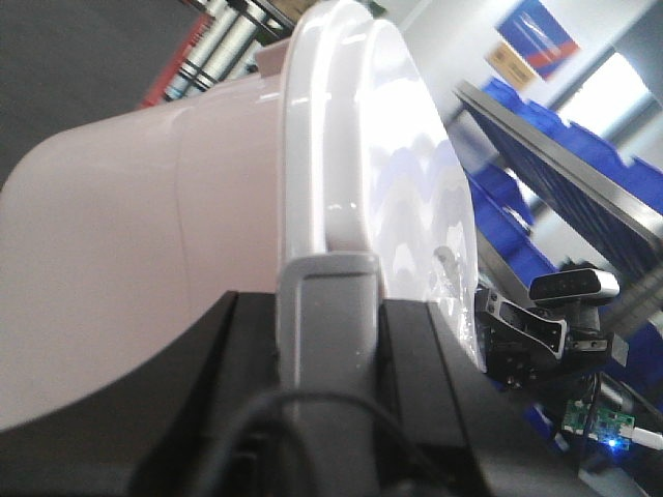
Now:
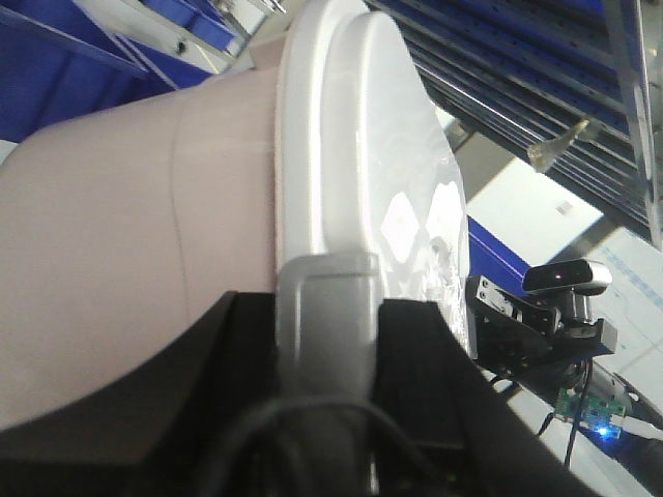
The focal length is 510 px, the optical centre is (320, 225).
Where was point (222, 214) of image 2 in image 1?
[225, 219]
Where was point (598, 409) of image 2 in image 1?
[606, 421]
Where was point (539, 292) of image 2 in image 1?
[546, 301]
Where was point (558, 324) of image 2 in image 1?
[567, 337]
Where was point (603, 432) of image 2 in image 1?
[612, 443]
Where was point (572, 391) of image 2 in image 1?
[580, 403]
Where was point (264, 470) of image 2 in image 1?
[264, 472]
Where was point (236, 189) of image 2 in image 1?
[240, 194]
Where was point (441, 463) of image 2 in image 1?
on the gripper
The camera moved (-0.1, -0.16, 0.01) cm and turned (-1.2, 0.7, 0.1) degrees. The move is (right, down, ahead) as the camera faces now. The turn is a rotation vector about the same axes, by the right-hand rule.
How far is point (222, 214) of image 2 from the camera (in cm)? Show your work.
Match in image 1: (225, 219)
Lens distortion: small
Without the rotation = (225, 219) rotated by (1.2, -0.7, -0.1) degrees = (218, 208)
Shift in y = 208 - 214 = -6 px, too small to triangulate
Depth by eye ≈ 14.7 cm
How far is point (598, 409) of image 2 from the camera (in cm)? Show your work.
Match in image 1: (606, 421)
Lens distortion: small
Without the rotation = (606, 421) rotated by (1.2, -0.7, -0.1) degrees = (596, 407)
Shift in x = 596 - 598 = -2 px, too small to triangulate
Depth by eye ≈ 44.7 cm
